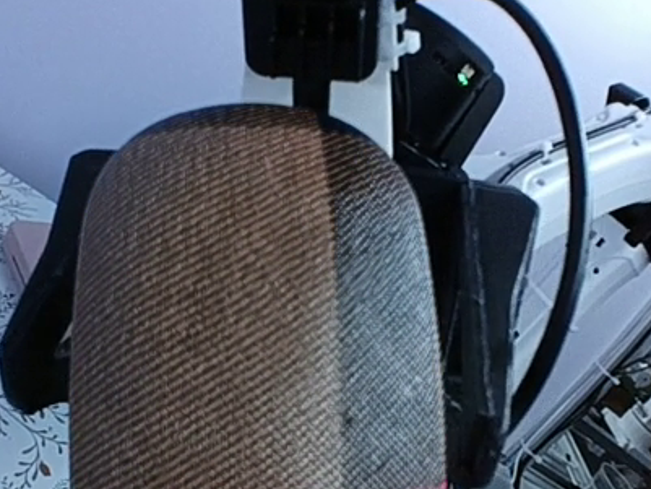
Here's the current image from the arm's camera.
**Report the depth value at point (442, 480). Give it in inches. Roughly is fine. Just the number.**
3

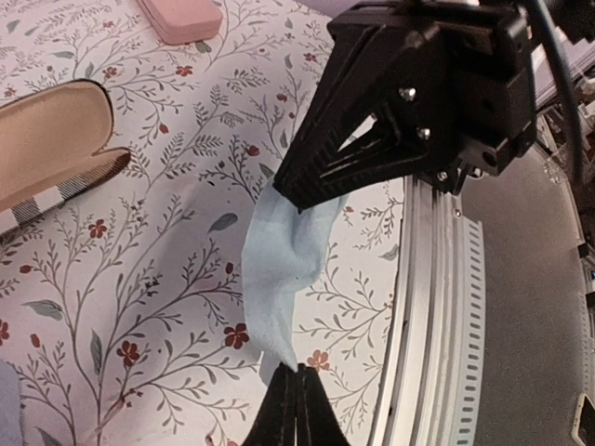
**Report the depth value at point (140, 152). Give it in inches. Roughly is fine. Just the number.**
9

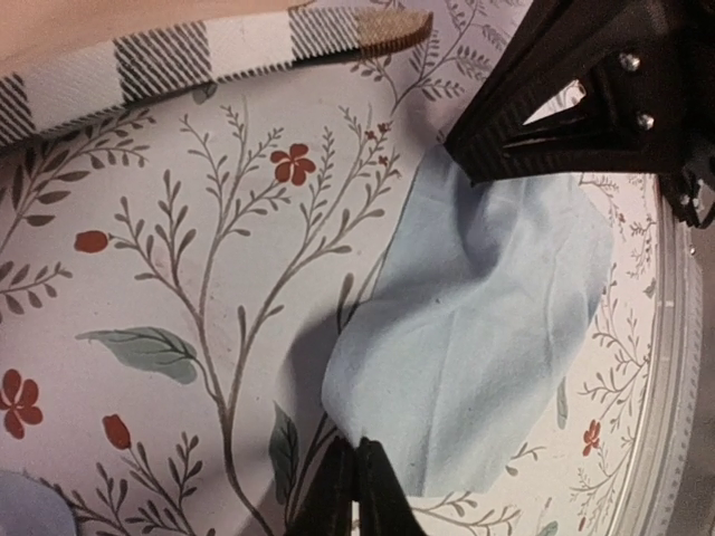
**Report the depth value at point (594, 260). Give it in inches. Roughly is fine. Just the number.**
7

